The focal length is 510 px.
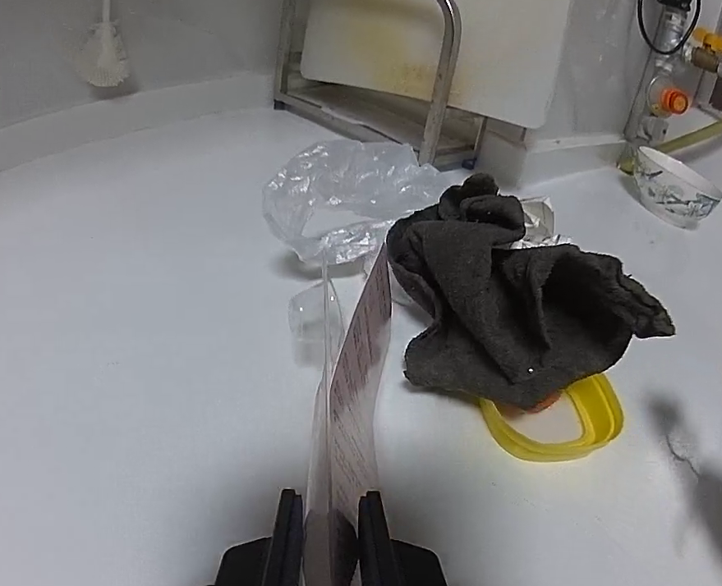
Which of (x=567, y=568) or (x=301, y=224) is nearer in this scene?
(x=567, y=568)

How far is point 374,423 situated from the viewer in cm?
20.4

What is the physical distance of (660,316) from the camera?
156 millimetres

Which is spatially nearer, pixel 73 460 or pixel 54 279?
pixel 73 460

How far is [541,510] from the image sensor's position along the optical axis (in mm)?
181

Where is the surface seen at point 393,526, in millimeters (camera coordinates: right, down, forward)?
(13, 83, 166)

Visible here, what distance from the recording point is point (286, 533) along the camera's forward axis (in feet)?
0.307

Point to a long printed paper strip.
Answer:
(360, 373)

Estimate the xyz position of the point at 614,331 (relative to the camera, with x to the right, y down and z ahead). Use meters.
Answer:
(0.098, 0.012, 0.177)

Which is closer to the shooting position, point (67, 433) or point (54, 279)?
point (67, 433)

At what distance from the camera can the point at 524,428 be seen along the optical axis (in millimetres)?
216

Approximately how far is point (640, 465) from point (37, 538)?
0.263m

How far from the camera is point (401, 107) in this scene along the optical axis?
486mm

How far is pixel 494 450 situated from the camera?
203 millimetres

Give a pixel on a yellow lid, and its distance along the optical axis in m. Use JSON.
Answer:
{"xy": [569, 426], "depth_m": 0.221}

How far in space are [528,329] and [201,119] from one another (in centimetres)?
42.2

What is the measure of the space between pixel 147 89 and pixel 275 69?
151 mm

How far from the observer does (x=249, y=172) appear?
386mm

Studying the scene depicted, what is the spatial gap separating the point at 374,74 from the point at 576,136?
24.8cm
